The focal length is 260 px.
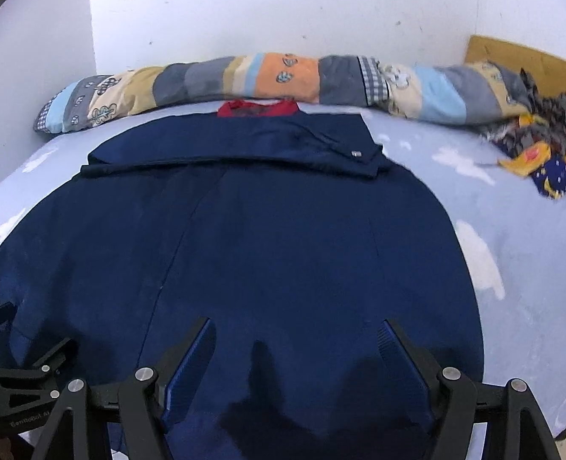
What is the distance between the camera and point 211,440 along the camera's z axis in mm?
104

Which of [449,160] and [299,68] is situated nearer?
[449,160]

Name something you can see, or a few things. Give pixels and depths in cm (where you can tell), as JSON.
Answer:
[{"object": "long patchwork bolster", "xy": [271, 79], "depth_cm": 59.1}, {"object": "wooden board", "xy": [552, 70]}, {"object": "pale blue cloud-print sheet", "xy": [543, 282]}, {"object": "large navy blue jacket", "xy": [230, 258], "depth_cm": 19.8}]

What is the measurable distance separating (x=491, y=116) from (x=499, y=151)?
0.357ft

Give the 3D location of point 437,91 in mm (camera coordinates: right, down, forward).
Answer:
(405, -384, 535)

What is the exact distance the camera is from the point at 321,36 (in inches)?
35.63

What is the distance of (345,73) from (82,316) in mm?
696

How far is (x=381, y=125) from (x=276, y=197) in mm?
378

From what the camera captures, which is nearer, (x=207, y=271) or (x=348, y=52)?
(x=207, y=271)

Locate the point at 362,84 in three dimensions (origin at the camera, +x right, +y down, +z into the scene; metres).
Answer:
(0.191, -0.365, 0.554)

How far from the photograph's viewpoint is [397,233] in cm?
21.4

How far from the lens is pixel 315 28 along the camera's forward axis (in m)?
0.879

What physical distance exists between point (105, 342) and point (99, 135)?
653 millimetres

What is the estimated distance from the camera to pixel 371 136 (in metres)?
0.441

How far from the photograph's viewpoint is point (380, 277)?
0.182 m

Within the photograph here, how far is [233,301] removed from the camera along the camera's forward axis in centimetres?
17.2

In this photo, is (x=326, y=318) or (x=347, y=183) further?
(x=347, y=183)

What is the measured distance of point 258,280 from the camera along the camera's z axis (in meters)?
0.183
